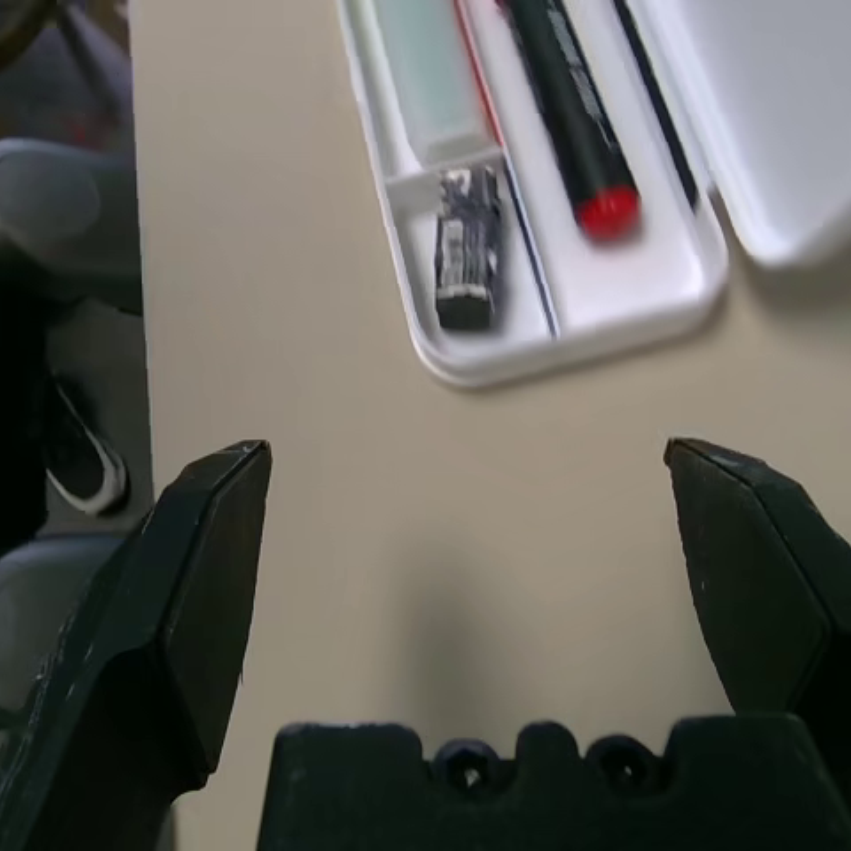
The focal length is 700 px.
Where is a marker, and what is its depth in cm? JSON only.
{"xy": [596, 176], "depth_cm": 19.0}
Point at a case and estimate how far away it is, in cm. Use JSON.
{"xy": [802, 107], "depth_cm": 15.9}
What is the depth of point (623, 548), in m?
0.175
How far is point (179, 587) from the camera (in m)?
0.082
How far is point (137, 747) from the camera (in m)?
0.077
